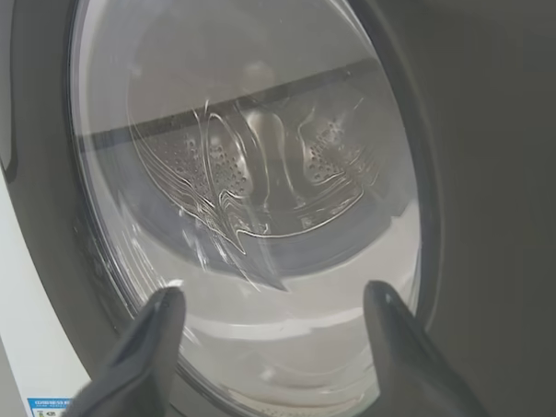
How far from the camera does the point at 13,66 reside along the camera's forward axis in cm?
34.4

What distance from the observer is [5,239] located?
0.441 metres

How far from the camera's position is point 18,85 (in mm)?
352

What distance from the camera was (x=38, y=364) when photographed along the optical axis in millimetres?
511

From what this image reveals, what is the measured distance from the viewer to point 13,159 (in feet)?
1.270

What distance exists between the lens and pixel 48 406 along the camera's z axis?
1.775 ft
